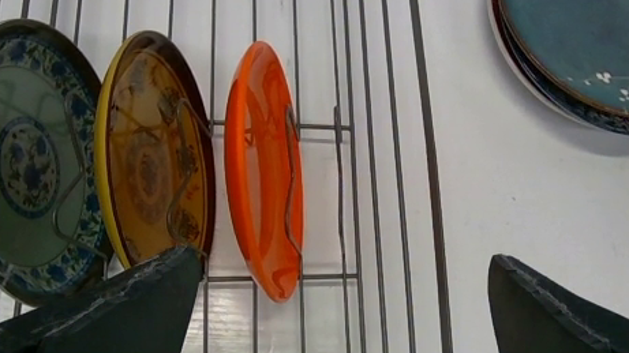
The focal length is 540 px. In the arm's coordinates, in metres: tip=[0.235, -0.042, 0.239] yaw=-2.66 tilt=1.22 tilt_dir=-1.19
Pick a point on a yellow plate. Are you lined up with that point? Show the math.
Yellow plate: at (153, 145)
Spot straight below the gripper: (259, 333)
Error right in the picture ≈ -0.073 m
Error up in the picture ≈ 0.097 m
Picture right, in the arm's axes = (cos(yaw), sin(yaw)) = (cos(-2.66), sin(-2.66)) = (-0.886, -0.463)
Picture up, in the arm's axes = (-sin(yaw), cos(yaw)) = (0.463, -0.886)
Move = error right * picture right + error up * picture up = -0.073 * (-0.886, -0.463) + 0.097 * (0.463, -0.886) = (0.110, -0.052) m
Target = tip + move = (0.235, -0.042) + (0.110, -0.052) = (0.345, -0.094) m
Distance to move = sqrt(0.110^2 + (-0.052)^2) = 0.122 m
Lined up (within 0.02 m)? 0.122 >= 0.02, so no
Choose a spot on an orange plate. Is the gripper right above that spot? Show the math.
Orange plate: at (262, 151)
Spot straight below the gripper: (259, 333)
Error right in the picture ≈ -0.015 m
Error up in the picture ≈ 0.084 m
Picture right, in the arm's axes = (cos(yaw), sin(yaw)) = (cos(-2.66), sin(-2.66)) = (-0.886, -0.463)
Picture up, in the arm's axes = (-sin(yaw), cos(yaw)) = (0.463, -0.886)
Move = error right * picture right + error up * picture up = -0.015 * (-0.886, -0.463) + 0.084 * (0.463, -0.886) = (0.052, -0.067) m
Target = tip + move = (0.235, -0.042) + (0.052, -0.067) = (0.287, -0.109) m
Distance to move = sqrt(0.052^2 + (-0.067)^2) = 0.085 m
Lined up (within 0.02 m)? 0.085 >= 0.02, so no
